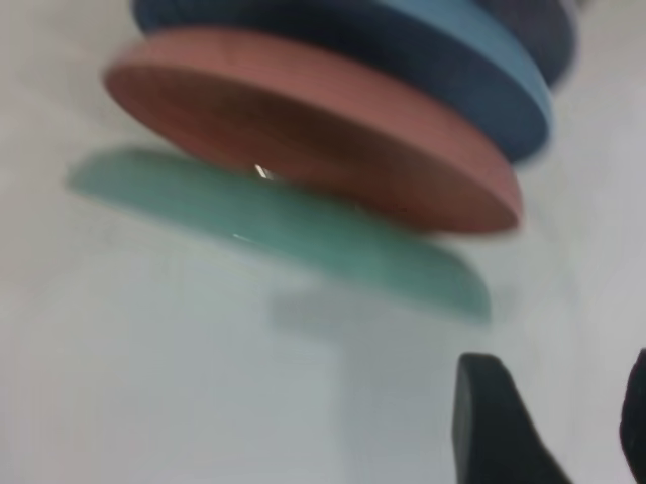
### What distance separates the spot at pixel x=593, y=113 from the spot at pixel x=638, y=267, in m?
0.112 m

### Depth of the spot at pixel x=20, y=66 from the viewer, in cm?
40.0 cm

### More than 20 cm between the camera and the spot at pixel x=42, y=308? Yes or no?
yes

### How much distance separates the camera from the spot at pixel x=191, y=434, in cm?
40.8 cm

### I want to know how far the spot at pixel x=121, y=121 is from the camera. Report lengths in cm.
40.4 cm

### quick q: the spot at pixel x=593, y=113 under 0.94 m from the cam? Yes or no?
yes

